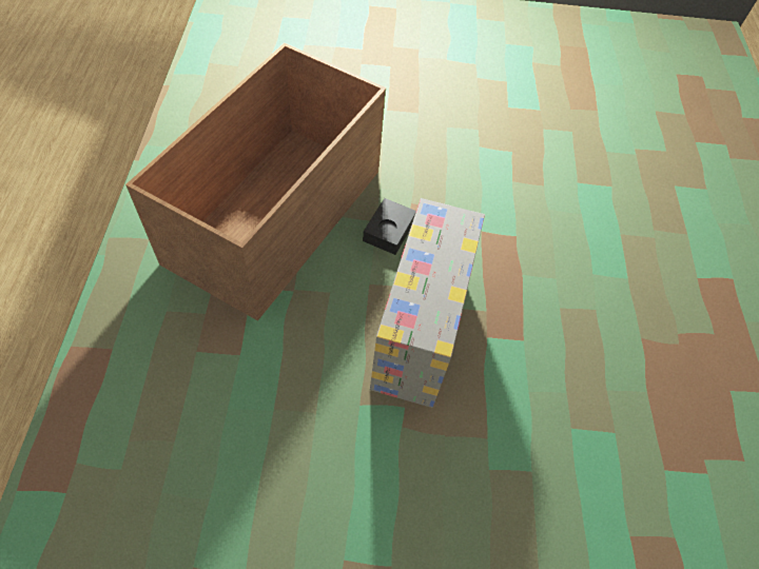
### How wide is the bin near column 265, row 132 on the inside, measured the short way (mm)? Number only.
166

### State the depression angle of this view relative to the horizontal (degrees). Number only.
57

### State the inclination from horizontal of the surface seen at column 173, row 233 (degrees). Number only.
90

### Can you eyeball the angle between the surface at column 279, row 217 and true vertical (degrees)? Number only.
0

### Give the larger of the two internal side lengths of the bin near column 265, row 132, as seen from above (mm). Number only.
326

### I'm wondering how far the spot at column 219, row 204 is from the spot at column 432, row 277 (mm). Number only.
402

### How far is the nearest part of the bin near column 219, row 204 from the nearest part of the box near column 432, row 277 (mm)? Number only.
132

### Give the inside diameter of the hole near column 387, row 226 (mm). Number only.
28

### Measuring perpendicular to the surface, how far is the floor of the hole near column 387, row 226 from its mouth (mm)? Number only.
5

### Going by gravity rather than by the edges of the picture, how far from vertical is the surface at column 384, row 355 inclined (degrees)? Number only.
0

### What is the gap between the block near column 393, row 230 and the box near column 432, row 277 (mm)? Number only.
25

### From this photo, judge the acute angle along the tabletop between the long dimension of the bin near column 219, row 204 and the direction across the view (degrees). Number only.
60

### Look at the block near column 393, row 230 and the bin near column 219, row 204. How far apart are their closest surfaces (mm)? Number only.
45

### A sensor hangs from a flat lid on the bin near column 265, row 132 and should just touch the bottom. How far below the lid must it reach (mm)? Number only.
168

